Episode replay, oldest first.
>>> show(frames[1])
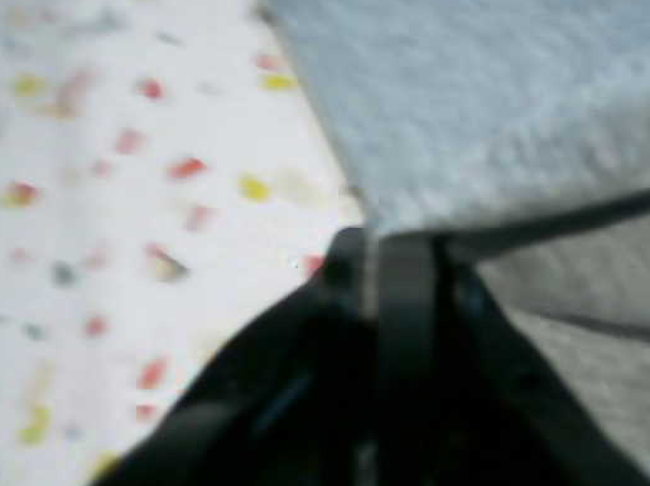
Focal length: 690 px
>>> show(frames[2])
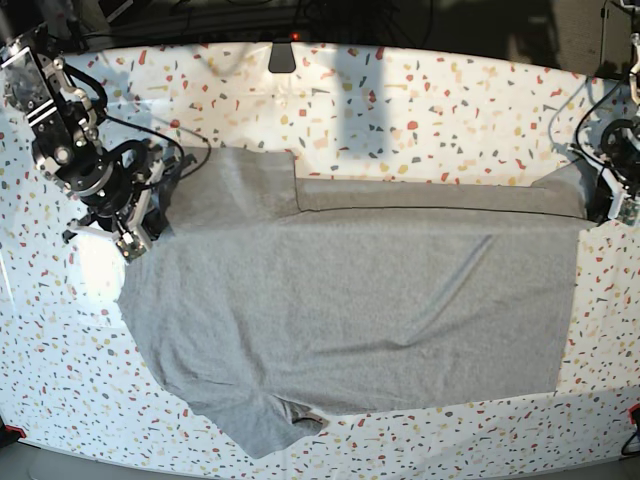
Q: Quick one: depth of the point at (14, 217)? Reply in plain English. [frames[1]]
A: Measured from the camera, the point at (14, 217) is 24.9 cm away.
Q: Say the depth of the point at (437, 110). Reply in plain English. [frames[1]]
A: The distance from the camera to the point at (437, 110) is 18.9 cm.
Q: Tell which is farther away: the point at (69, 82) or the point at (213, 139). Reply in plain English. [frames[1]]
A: Comparing how far the point at (69, 82) and the point at (213, 139) are from the camera, the farther is the point at (69, 82).
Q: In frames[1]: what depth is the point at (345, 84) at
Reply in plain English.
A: The camera is separated from the point at (345, 84) by 20.6 cm.
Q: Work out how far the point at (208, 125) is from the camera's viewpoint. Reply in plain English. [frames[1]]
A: The camera sees the point at (208, 125) at a depth of 22.4 cm.
